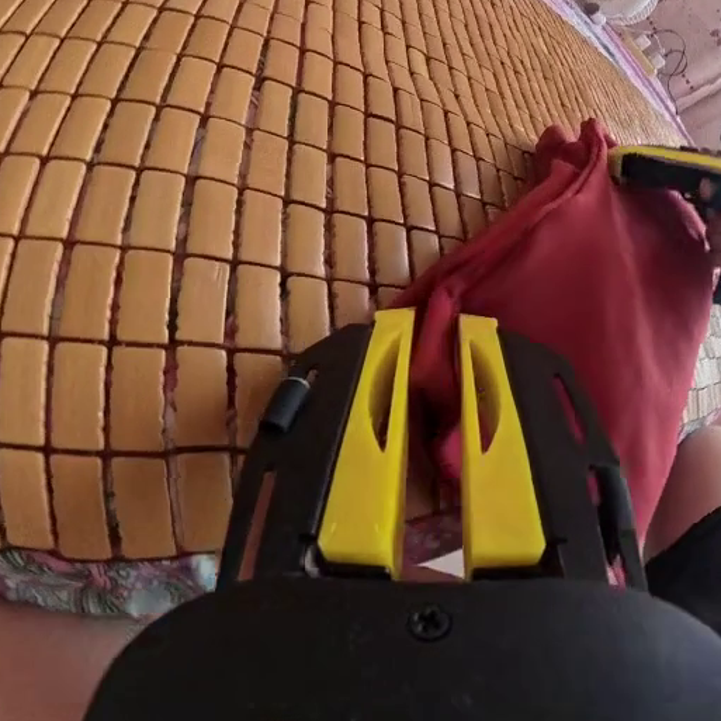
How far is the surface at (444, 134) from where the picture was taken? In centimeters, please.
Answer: 28.0 centimeters.
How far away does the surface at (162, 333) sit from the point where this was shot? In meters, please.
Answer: 0.163 meters.
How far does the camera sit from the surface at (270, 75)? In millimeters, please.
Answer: 213 millimeters.
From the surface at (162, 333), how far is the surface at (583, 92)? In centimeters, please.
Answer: 71.1 centimeters.
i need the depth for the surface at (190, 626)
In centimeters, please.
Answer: 5.4 centimeters.
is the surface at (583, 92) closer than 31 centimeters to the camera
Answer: No.
